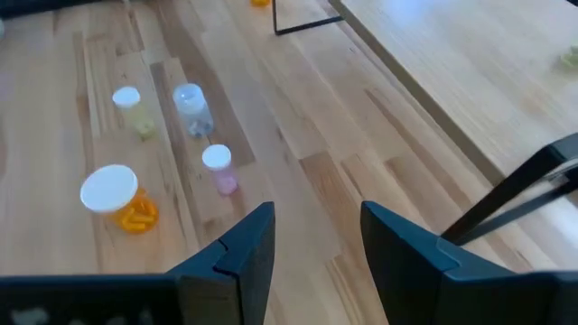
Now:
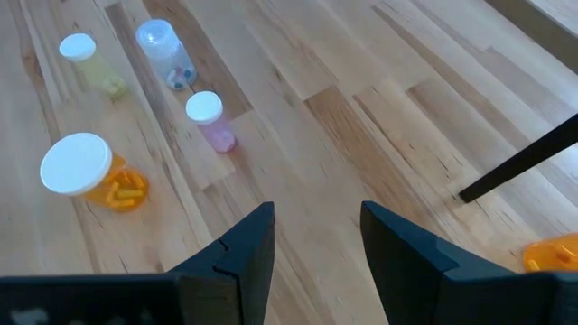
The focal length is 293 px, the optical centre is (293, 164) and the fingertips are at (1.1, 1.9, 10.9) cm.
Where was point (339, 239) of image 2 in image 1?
[312, 282]
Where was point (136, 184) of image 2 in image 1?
[150, 211]
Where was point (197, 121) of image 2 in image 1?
[209, 167]
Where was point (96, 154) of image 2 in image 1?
[127, 182]
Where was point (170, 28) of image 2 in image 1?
[200, 91]
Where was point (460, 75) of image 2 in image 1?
[430, 154]
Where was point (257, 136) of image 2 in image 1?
[255, 184]
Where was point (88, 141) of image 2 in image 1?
[123, 172]
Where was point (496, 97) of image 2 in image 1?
[457, 175]
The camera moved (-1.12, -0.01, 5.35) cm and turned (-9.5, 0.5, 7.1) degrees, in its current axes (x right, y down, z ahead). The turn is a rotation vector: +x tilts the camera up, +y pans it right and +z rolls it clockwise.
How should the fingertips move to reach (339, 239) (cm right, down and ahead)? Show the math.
In image 1: (312, 282)
Lens distortion: small
Without the rotation = (312, 282) rotated by (9.5, -0.5, -7.1) degrees = (319, 226)
Parallax in x = 319 − 339 = -20 px
Pixels from centre = 319 − 293 = 26 px
Depth = (focal length × move right − pixels from centre × move ahead) / parallax = (293 × (-1.12) − 26 × 5.35) / (-20) = (-328.16 − 139.1) / (-20) = -467.26 / (-20) = 23.4 cm
Right of the camera = (x − centre x) × depth / focal length = (339 − 293) × 23.4 / 293 = 3.7 cm
Down from the camera = (y − centre y) × depth / focal length = (239 − 164) × 23.4 / 293 = 6.0 cm
Offset = (right, down, depth) − fingertips = (3.7, 6.0, 23.4) − (1.1, 1.9, 10.9) = (2.6, 4.1, 12.5) cm
Between the fingers? no
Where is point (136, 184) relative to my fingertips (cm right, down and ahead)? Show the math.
In image 1: (150, 211)
Lens distortion: small
Without the rotation = (150, 211) rotated by (9.5, -0.5, -7.1) degrees = (153, 179)
Parallax in x = 153 − 136 = 17 px
Pixels from centre = 153 − 293 = -140 px
Depth = (focal length × move right − pixels from centre × move ahead) / parallax = (293 × (-1.12) − (-140) × 5.35) / 17 = (-328.16 − (-749)) / 17 = 420.84 / 17 = 24.8 cm
Right of the camera ≈ -13.5 cm
Down from the camera ≈ 1.7 cm
Offset = (right, down, depth) − fingertips = (-13.5, 1.7, 24.8) − (1.1, 1.9, 10.9) = (-14.6, -0.2, 13.9) cm
Between the fingers? no
